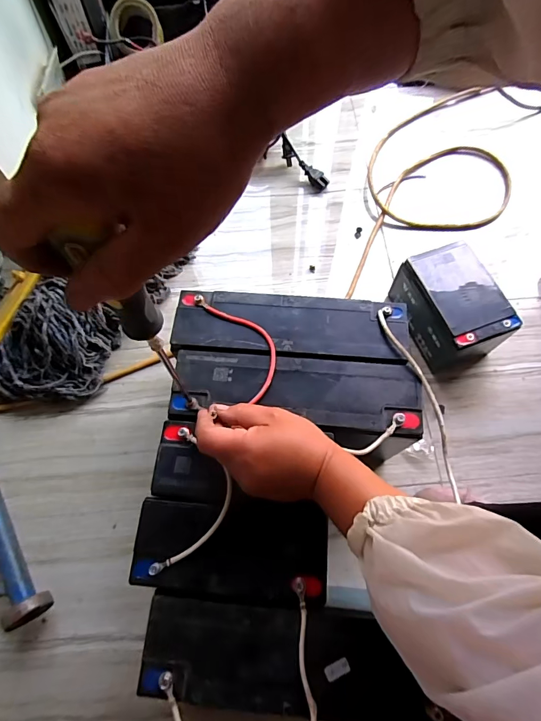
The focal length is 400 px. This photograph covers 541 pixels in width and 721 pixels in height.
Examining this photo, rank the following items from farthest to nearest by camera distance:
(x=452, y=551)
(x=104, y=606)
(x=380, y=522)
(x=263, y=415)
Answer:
(x=104, y=606) > (x=263, y=415) > (x=380, y=522) > (x=452, y=551)

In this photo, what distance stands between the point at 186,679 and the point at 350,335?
1.138 ft

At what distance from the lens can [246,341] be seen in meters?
0.436

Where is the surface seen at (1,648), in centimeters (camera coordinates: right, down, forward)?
(-32.3, 34.6, 47.3)

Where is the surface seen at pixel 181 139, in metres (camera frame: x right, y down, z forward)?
(-0.034, -0.084, 0.150)

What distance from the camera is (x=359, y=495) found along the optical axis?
30.2cm

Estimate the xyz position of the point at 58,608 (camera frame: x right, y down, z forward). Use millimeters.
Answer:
(-261, 306, 487)

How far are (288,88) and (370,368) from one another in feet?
1.012

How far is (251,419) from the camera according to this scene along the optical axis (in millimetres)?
355

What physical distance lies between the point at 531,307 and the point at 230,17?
2.137 ft

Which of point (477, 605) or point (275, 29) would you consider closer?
point (275, 29)

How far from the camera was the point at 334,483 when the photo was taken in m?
0.318

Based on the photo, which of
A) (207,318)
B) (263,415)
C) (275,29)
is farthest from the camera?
(207,318)

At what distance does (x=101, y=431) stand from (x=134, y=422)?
0.048 metres

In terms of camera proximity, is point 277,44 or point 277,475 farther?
point 277,475

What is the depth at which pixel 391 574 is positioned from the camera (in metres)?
0.252

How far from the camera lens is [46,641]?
18.75 inches

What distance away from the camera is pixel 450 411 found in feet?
1.873

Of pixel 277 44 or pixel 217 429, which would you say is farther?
pixel 217 429

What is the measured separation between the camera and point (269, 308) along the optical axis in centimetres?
45.1

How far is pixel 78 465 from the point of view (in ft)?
1.832

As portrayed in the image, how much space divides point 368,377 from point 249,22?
32.8 centimetres

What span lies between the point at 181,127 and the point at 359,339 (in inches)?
12.65
